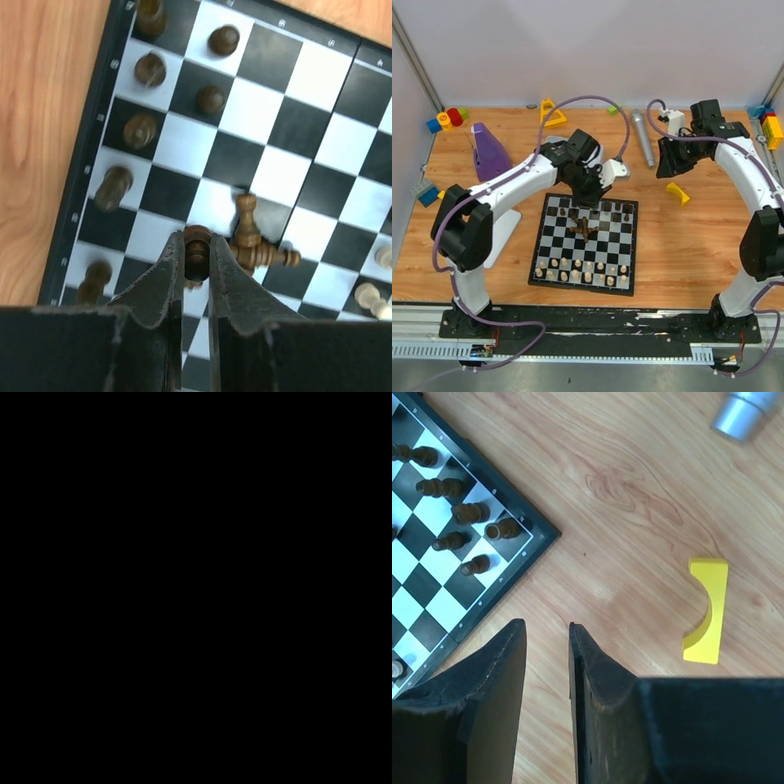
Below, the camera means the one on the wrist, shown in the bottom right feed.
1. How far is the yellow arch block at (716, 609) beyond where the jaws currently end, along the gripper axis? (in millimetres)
65
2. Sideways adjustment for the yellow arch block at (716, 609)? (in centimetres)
right by 11.7
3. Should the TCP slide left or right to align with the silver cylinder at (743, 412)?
right
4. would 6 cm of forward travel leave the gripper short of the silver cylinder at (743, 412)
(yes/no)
Yes.
